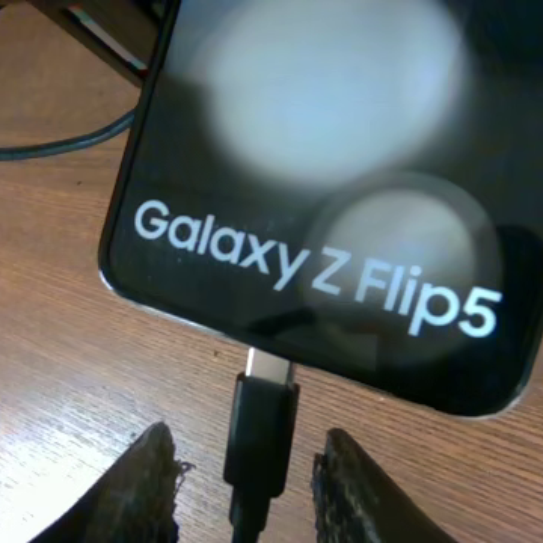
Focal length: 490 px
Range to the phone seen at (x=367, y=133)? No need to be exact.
7 centimeters.
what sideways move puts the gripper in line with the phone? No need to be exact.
Right: 2 centimeters.
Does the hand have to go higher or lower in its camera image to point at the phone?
Up.
